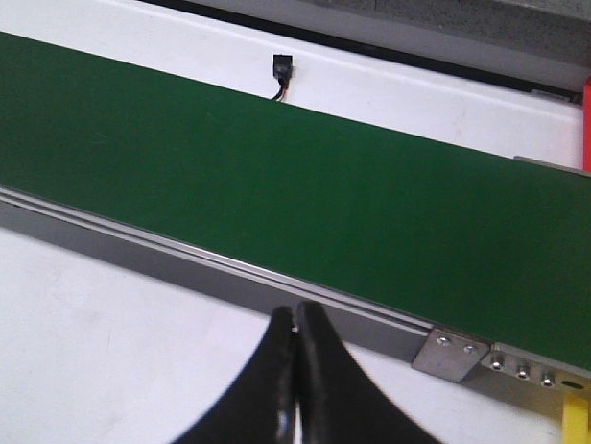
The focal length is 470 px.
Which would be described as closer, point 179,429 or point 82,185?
point 179,429

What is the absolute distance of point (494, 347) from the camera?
272 mm

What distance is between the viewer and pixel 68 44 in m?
0.533

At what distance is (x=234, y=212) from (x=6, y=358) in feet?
0.627

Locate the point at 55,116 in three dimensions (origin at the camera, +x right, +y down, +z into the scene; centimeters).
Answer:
(-18.9, -8.3, 37.3)

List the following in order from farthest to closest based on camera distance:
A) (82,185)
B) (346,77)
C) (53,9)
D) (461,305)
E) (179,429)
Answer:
1. (53,9)
2. (346,77)
3. (82,185)
4. (179,429)
5. (461,305)

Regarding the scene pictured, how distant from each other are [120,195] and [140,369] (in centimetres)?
12.1

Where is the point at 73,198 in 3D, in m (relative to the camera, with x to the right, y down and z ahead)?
(-0.153, -0.016, 0.328)

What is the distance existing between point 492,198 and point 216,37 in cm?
36.8

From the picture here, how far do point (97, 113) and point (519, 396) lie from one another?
37.2 centimetres

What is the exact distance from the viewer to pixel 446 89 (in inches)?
19.44

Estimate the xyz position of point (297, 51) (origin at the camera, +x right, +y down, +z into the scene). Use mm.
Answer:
(3, -192, 529)

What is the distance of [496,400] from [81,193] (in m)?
0.316

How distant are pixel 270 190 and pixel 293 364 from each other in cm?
24.9

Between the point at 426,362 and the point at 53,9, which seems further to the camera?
the point at 53,9

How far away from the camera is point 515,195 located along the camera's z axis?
1.091ft

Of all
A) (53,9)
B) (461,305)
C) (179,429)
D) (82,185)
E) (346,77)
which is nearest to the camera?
(461,305)

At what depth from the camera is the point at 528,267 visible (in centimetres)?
30.1

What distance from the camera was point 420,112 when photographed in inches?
18.70

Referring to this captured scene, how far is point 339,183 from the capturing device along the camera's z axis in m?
0.337

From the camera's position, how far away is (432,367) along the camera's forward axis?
1.054 ft

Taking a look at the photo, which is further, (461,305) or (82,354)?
(82,354)

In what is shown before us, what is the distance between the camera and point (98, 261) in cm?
37.9
